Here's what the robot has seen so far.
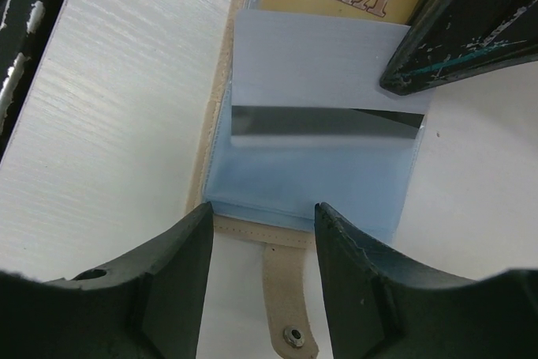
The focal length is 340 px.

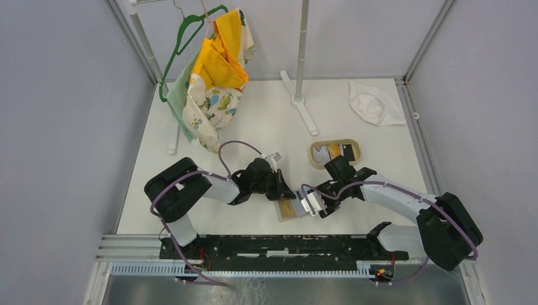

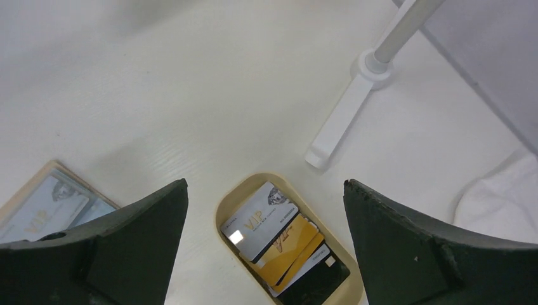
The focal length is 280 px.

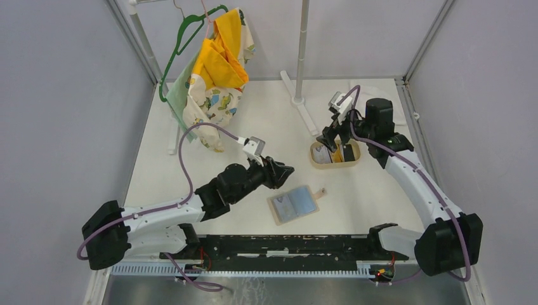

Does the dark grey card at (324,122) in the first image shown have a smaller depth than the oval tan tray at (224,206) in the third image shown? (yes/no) yes
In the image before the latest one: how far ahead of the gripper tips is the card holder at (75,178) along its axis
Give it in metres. 0.104 metres
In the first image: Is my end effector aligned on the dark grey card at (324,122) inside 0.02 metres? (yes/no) no
